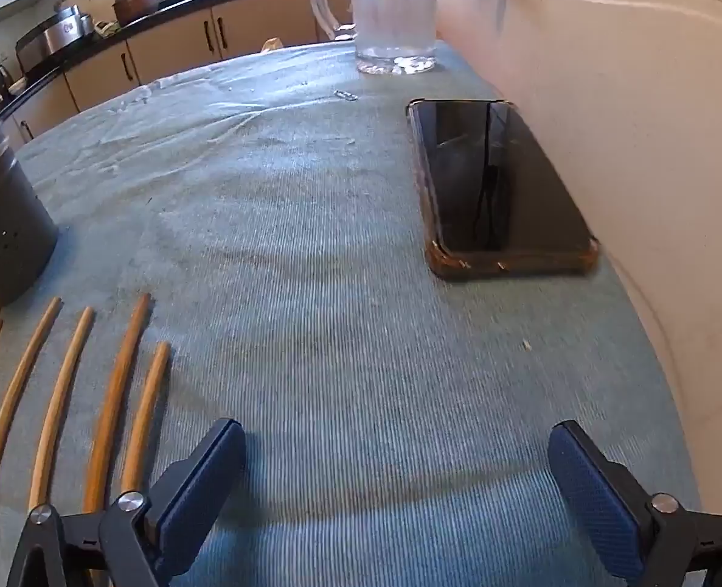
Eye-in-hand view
line length the surface at column 522, row 241 to the surface at column 510, row 483: 10 cm
farther of the surface at column 522, row 241 and the surface at column 177, row 440: The surface at column 522, row 241
sensor-to-surface at column 425, row 179 distance: 19 cm
foreground pick, the surface at column 573, row 80 vs the surface at column 510, row 483: The surface at column 510, row 483
depth reading for the surface at column 532, row 418: 11 cm
the surface at column 205, row 292 z distance from camera: 16 cm
